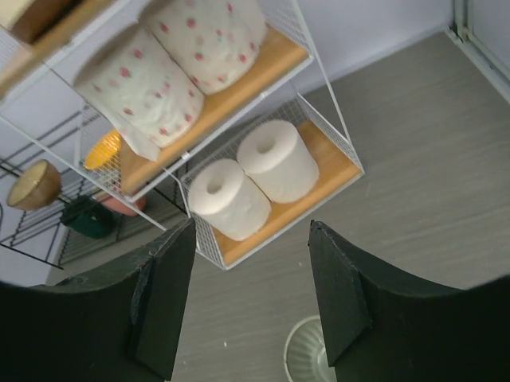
Edge to edge, the white paper towel roll seen at (224, 196) spans 3.9 inches.
The span of the white paper towel roll seen at (224, 196) along its longest direction is 5.7 inches.
Between the white paper towel roll seen at (224, 196) and the shelved roll seen at (131, 81), the lens is nearest to the shelved roll.
